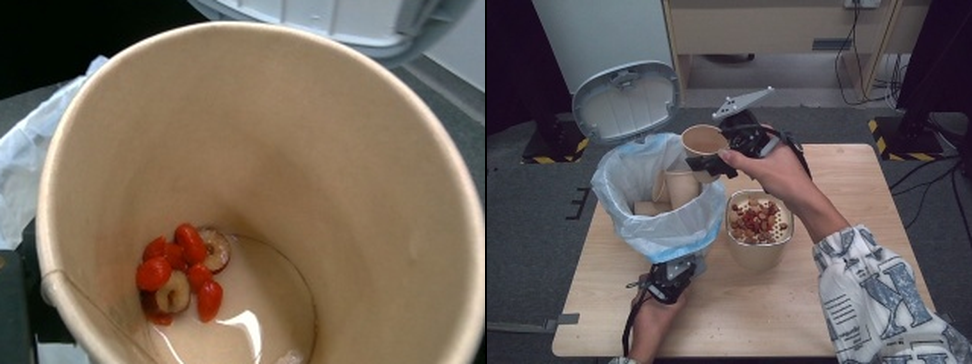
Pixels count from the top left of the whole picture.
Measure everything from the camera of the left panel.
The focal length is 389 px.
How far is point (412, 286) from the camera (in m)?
0.079
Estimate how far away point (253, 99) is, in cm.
11.8
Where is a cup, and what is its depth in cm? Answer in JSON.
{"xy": [264, 152], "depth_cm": 13.9}
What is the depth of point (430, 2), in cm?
17.4
